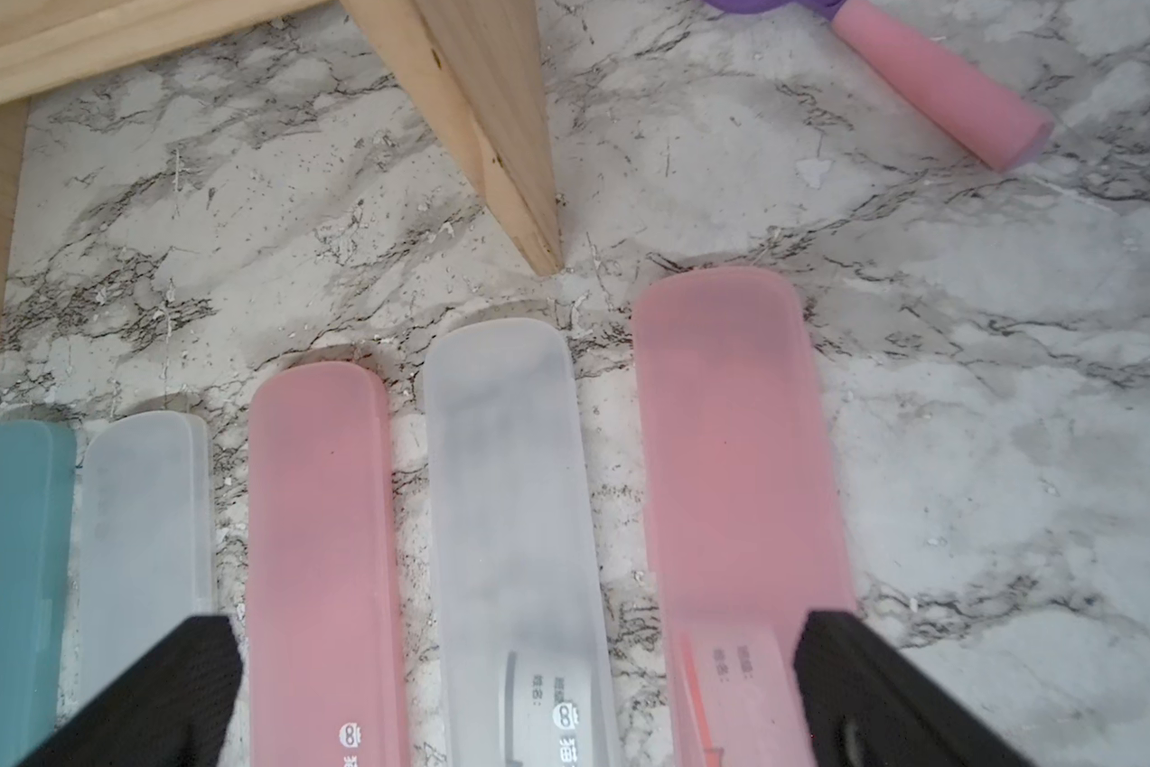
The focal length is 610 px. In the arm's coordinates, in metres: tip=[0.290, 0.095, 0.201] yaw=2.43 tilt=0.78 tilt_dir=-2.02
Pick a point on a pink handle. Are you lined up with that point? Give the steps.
Pink handle: at (961, 100)
Going straight down, the gripper lands at: (609, 553)
Gap right in the picture ≈ 0.161 m
Gap up in the picture ≈ 0.181 m
Picture right, in the arm's axes = (cos(yaw), sin(yaw)) = (cos(2.43), sin(2.43)) = (-0.757, 0.653)
Picture up, in the arm's axes = (-sin(yaw), cos(yaw)) = (-0.653, -0.757)
Move = gap right × picture right + gap up × picture up = 0.161 × (-0.757, 0.653) + 0.181 × (-0.653, -0.757) = (-0.240, -0.032) m
Target = tip + move = (0.290, 0.095) + (-0.240, -0.032) = (0.050, 0.063) m
Distance to move = √((-0.240)² + (-0.032)²) = 0.242 m
Lined up (within 0.02 m)? 0.242 ≥ 0.02, so no
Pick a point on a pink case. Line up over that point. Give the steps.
Pink case: at (329, 736)
Going straight down, the gripper lands at: (609, 553)
Gap right in the picture ≈ -0.131 m
Gap up in the picture ≈ -0.078 m
Picture right, in the arm's axes = (cos(yaw), sin(yaw)) = (cos(2.43), sin(2.43)) = (-0.757, 0.653)
Picture up, in the arm's axes = (-sin(yaw), cos(yaw)) = (-0.653, -0.757)
Move = gap right × picture right + gap up × picture up = -0.131 × (-0.757, 0.653) + (-0.078) × (-0.653, -0.757) = (0.150, -0.026) m
Target = tip + move = (0.290, 0.095) + (0.150, -0.026) = (0.440, 0.069) m
Distance to move = √(0.150² + (-0.026)²) = 0.152 m
Lined up before moving (within 0.02 m)? 0.152 ≥ 0.02, so no
